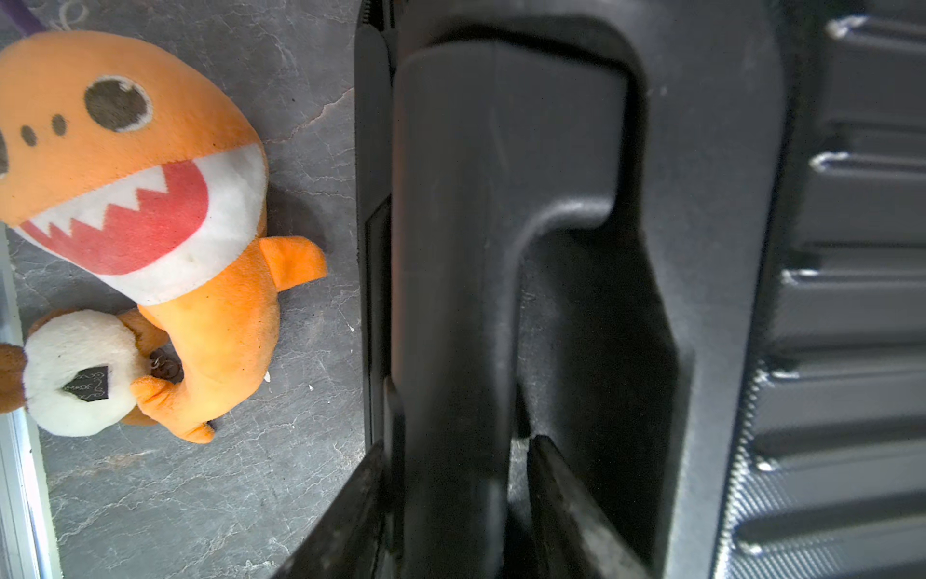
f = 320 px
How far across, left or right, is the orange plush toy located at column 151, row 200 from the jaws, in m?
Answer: 0.140 m left
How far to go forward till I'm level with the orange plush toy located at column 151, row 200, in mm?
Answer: 83 mm
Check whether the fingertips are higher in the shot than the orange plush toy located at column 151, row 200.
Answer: no
